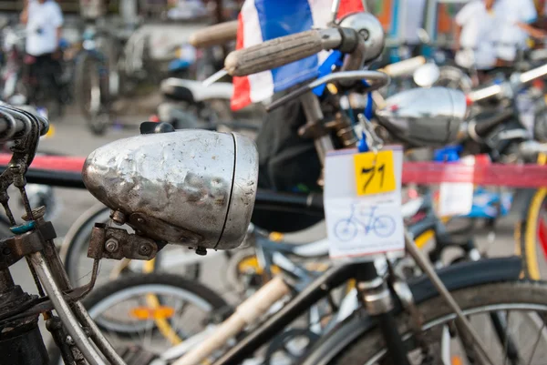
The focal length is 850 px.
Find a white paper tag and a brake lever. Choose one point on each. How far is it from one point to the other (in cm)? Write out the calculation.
White paper tag: at (362, 207), depth ~ 107.8 cm
Brake lever: at (335, 76), depth ~ 98.9 cm
Gap in the image plane ~ 16.0 cm
Depth gap = 107.8 - 98.9 = 8.9 cm
Total distance = sqrt(gap in the image plane**2 + depth gap**2) = sqrt(16.0**2 + 8.9**2) = 18.3 cm
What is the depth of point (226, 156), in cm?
82.9
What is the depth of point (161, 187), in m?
0.817
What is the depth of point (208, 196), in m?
0.823
